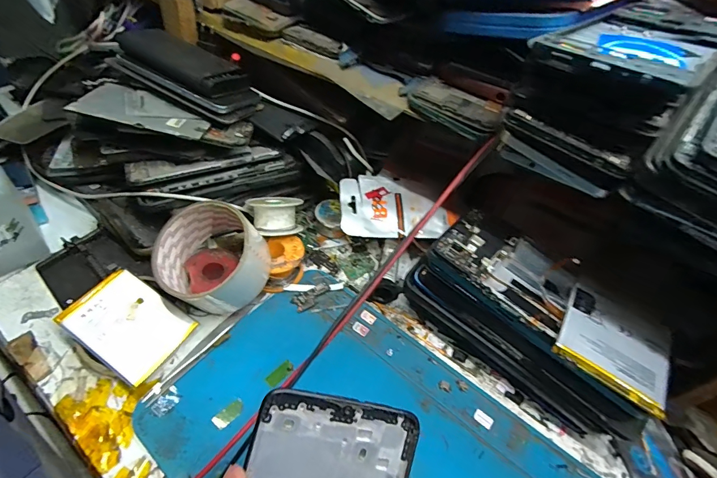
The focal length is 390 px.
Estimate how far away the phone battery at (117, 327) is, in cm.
30.0
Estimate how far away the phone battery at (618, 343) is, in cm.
24.9
